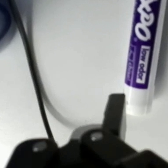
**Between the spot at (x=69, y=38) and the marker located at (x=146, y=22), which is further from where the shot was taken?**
spot at (x=69, y=38)

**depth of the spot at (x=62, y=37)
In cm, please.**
20.0

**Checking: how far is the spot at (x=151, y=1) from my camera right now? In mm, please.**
165

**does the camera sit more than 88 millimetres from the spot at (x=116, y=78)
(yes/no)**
Yes

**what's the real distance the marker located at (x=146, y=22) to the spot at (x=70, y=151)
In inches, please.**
3.3

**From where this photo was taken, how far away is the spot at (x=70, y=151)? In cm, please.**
11.8

